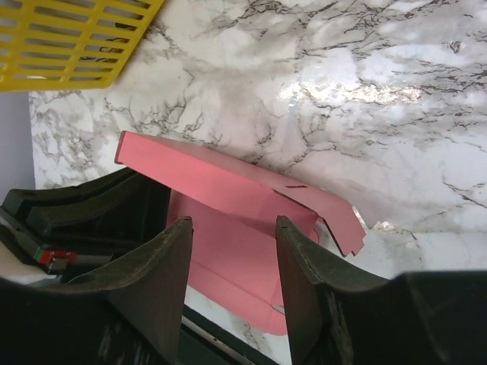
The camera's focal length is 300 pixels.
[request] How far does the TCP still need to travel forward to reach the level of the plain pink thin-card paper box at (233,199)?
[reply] 0.7 inches.
